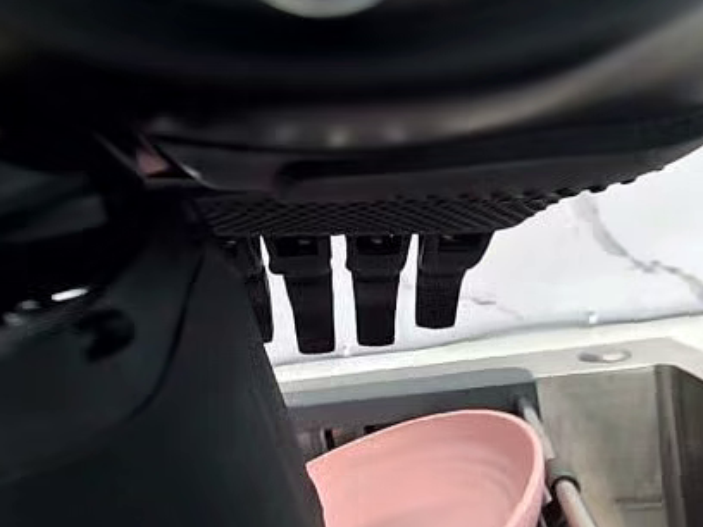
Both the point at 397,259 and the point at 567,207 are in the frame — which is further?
the point at 567,207

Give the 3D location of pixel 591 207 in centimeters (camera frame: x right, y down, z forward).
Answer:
(19.8, -4.6, 42.8)

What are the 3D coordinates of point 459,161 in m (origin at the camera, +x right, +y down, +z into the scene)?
(0.013, -0.013, 0.064)

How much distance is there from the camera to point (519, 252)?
1.466 ft

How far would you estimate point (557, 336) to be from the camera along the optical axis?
449mm

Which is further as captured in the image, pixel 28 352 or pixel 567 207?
pixel 567 207

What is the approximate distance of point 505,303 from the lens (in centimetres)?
45.3

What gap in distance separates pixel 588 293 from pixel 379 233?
40.5 cm

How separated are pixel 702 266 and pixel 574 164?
438 millimetres

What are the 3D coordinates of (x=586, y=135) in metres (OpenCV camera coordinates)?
(0.028, -0.015, 0.061)

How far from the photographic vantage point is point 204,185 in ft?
0.21

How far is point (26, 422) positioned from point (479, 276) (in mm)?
434

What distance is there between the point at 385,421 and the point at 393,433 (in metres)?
0.04

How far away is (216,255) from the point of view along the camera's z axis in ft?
0.21

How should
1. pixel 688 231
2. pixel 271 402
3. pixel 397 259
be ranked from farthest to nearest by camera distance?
pixel 688 231 → pixel 397 259 → pixel 271 402

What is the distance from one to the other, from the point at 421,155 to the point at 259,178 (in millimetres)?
20

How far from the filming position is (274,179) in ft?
0.21

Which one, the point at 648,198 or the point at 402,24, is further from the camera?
the point at 648,198

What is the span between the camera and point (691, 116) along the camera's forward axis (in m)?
0.06

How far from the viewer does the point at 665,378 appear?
280mm

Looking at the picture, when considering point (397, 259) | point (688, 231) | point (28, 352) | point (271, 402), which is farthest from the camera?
point (688, 231)

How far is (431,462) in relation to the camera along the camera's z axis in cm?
26.2

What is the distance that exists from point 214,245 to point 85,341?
0.02 metres
